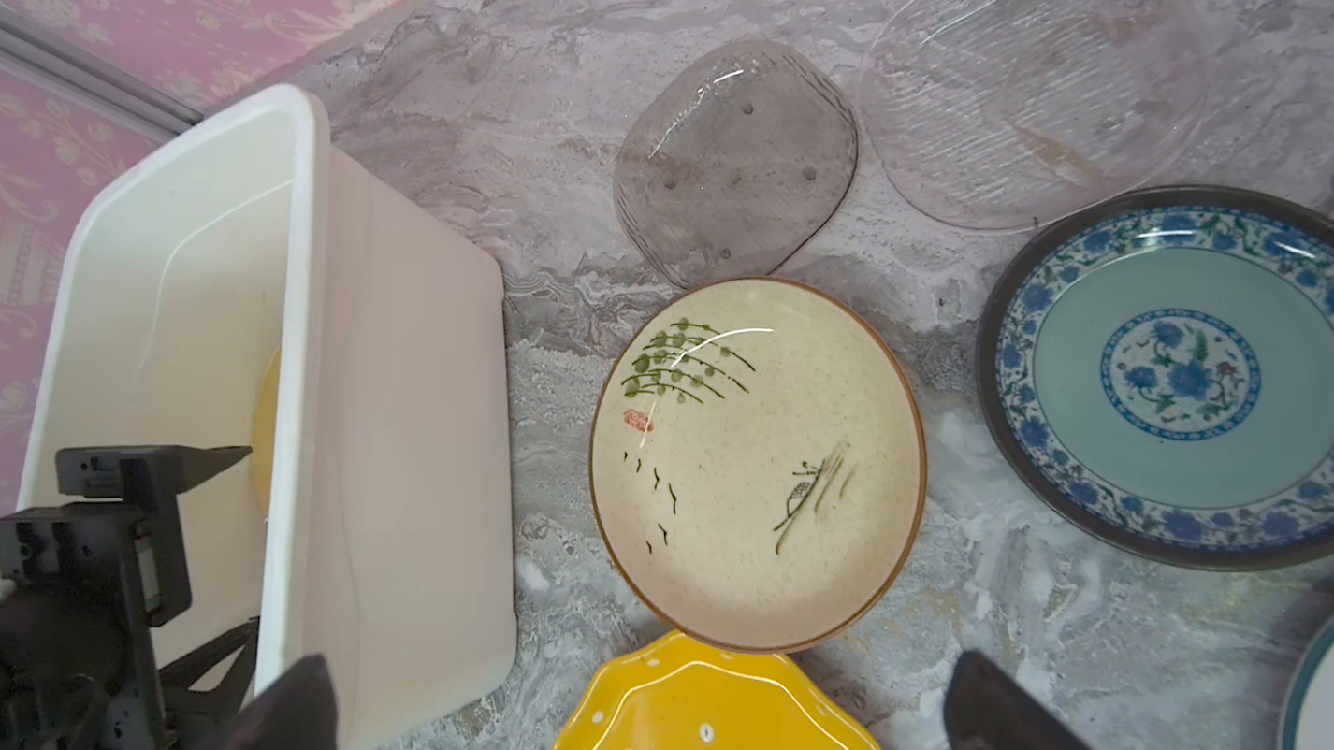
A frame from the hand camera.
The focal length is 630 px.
Query: Which way should the plastic bin at (247, 248) slide to reach the farther side edge of the photo, right or left?
Result: right
Query: Turn this picture through a full turn: is the plastic bin at (247, 248) then on the right or left of it?
Result: left
